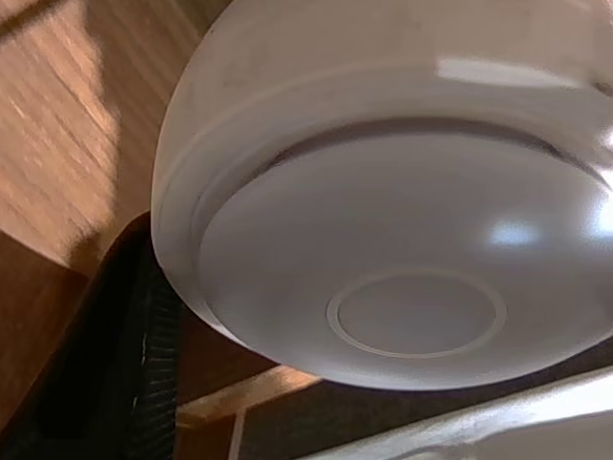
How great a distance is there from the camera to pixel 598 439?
51.5 centimetres

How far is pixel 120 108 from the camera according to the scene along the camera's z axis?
0.845ft

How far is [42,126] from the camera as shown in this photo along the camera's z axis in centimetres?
26.6

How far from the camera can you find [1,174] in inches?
11.01

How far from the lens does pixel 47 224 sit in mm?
293

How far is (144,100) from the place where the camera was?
0.828ft

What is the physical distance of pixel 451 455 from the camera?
557 mm
